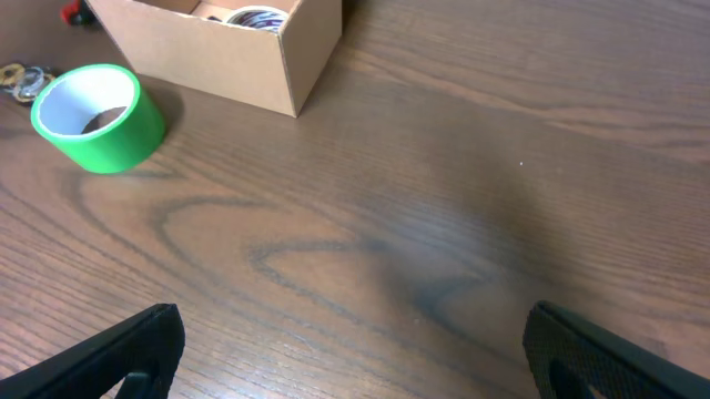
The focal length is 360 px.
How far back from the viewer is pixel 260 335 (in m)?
0.27

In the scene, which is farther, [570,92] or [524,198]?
[570,92]

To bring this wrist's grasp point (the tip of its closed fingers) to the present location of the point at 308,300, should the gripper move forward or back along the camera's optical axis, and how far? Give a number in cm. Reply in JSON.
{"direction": "forward", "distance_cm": 18.3}

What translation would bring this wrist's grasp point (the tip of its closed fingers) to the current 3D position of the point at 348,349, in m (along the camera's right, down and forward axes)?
(-0.002, 0.076, 0.168)

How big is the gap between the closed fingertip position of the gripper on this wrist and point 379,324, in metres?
0.19

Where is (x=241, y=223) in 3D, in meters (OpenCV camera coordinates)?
(-0.094, 0.022, 0.308)

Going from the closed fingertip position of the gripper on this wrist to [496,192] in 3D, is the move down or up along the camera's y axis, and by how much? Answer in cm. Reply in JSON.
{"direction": "up", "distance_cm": 4.0}

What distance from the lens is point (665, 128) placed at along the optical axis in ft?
1.18

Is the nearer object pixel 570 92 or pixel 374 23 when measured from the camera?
pixel 570 92

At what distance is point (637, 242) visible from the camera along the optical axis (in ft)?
0.99

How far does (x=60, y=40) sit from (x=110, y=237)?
274 millimetres

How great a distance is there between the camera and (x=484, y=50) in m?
0.41

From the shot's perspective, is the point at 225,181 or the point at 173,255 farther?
the point at 225,181

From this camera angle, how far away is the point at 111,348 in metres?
0.07

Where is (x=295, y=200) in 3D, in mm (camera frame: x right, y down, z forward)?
(-49, 2, 318)

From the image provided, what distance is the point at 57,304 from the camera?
275 mm

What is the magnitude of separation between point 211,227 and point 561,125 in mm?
348

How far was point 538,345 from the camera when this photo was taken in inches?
3.49

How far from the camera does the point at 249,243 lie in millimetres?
299

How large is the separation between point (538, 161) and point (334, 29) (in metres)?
0.25

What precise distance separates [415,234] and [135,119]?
0.26 metres

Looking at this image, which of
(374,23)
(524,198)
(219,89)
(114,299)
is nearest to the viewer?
(114,299)

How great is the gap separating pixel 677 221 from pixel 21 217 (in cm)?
57.0

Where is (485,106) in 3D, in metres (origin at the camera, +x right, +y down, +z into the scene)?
(0.137, -0.093, 0.368)

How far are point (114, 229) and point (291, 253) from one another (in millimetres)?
153

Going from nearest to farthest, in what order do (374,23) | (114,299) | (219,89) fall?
1. (114,299)
2. (219,89)
3. (374,23)

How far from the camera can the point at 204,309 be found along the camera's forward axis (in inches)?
10.81
